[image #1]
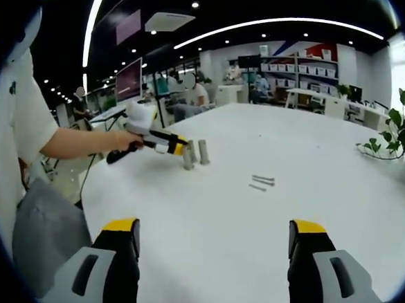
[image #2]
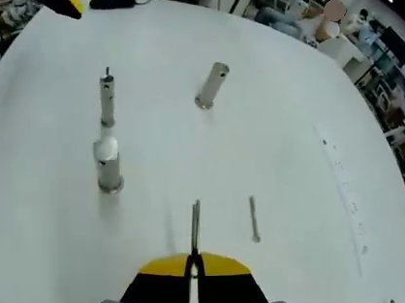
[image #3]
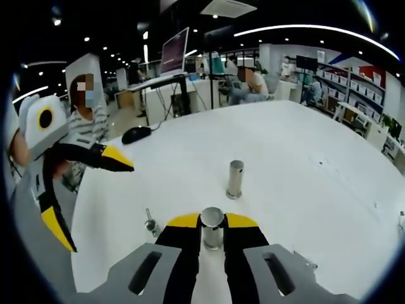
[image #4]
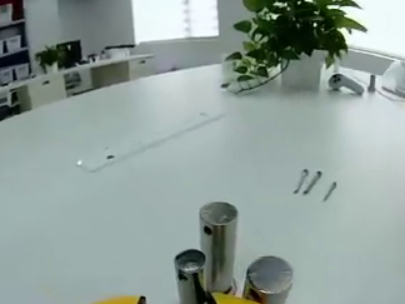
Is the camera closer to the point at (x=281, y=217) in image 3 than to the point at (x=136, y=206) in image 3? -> yes
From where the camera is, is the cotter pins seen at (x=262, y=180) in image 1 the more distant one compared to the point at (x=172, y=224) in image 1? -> yes
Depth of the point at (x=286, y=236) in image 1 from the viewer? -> 17.0 centimetres
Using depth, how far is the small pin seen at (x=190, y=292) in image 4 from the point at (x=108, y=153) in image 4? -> 29.5 centimetres
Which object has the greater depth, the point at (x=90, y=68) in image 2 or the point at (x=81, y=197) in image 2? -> the point at (x=90, y=68) in image 2
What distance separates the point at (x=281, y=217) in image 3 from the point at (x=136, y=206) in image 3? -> 23.8 centimetres
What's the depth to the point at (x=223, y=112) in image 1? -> 90.3 centimetres
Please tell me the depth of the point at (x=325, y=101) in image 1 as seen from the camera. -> 184.8 centimetres
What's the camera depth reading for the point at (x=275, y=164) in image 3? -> 26.5 centimetres
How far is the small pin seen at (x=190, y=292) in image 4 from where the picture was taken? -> 10.7 centimetres
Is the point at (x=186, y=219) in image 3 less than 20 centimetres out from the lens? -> yes
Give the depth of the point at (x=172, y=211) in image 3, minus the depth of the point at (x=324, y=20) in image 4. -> -46.7 centimetres
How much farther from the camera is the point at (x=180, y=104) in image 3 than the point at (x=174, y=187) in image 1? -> 190.6 centimetres
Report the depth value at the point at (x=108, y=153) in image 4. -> 36.4 centimetres
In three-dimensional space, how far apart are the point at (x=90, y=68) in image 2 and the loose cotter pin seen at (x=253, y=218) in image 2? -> 29.0 centimetres
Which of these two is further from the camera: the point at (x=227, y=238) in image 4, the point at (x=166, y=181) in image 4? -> the point at (x=166, y=181) in image 4
